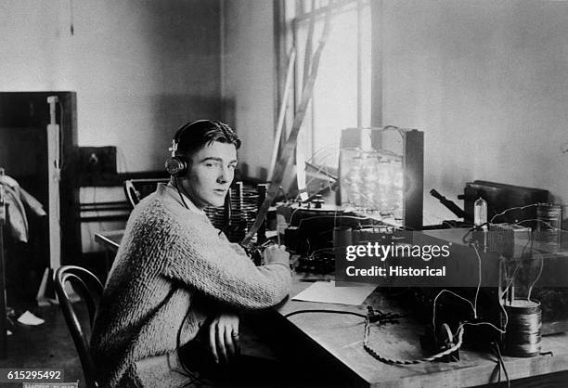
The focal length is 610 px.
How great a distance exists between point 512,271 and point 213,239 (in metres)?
0.72

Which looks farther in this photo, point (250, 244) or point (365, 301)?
point (250, 244)

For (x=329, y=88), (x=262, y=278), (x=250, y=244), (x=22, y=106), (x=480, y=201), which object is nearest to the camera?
(x=262, y=278)

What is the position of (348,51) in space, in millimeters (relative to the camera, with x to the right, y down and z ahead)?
(338, -746, 3172)

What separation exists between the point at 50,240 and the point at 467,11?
3.32m

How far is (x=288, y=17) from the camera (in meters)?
3.87

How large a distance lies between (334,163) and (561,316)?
7.02 feet

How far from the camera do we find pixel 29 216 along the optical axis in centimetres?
431

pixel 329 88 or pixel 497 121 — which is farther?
pixel 329 88

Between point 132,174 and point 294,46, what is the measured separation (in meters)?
1.78

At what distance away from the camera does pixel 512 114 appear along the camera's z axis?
196 cm

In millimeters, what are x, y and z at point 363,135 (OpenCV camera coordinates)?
(379, -281, 2891)

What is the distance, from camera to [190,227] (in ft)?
4.83

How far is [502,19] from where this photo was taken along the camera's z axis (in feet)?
6.54

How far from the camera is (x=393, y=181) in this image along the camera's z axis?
2.32 meters

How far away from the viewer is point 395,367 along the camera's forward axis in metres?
1.24

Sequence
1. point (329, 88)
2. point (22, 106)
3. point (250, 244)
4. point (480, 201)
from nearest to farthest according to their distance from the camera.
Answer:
point (480, 201), point (250, 244), point (329, 88), point (22, 106)

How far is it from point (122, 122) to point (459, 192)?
3199 mm

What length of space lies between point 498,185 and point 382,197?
1.65 feet

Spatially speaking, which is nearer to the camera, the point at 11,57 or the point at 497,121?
the point at 497,121

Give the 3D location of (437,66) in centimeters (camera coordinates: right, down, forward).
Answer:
(59, -49, 232)

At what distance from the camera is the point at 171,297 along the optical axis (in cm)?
147

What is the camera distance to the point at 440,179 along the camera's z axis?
7.78 ft
